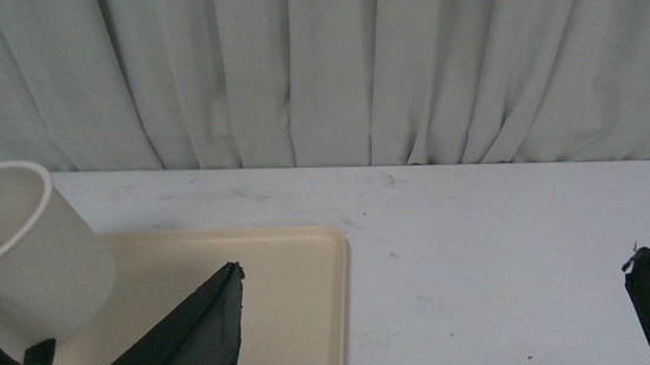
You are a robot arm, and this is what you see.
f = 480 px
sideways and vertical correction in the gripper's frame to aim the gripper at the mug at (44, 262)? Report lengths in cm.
Left: 20.8 cm / down: 12.5 cm
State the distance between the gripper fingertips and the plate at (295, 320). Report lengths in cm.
Roughly 34.9 cm
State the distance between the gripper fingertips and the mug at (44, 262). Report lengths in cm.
Roughly 27.8 cm
